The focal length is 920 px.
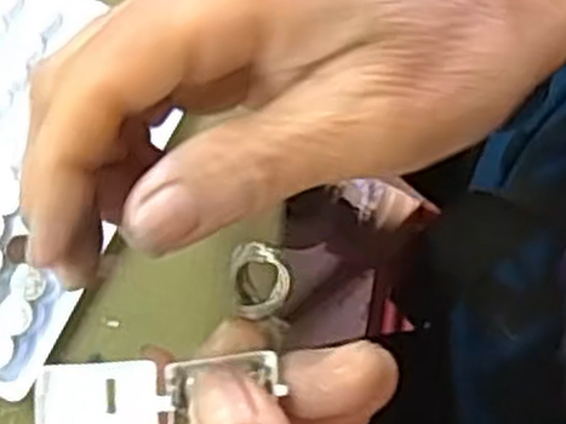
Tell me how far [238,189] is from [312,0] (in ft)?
0.137

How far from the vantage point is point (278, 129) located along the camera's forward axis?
195mm

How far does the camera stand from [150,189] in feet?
0.618

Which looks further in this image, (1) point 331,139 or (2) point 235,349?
(2) point 235,349

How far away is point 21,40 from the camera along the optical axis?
31.5 centimetres

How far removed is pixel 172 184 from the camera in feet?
0.623

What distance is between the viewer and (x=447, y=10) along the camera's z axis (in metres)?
0.205

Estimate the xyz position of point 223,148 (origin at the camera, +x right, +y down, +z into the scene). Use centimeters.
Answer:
(-1.2, -1.3, 19.3)

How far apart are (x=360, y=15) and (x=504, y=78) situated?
0.039 m

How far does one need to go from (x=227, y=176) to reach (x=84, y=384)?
61 millimetres

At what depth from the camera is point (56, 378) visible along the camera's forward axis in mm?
209

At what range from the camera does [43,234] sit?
0.196 m

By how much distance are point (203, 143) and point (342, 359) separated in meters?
0.056

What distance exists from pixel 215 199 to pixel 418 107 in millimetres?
47

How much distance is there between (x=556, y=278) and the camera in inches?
15.07

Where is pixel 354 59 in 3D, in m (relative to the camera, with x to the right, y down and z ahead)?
(0.015, -0.032, 0.195)

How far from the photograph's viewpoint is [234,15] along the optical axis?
187mm

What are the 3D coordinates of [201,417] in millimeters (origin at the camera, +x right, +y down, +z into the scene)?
(-18, 45, 203)

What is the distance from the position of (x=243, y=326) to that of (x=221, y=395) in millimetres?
23
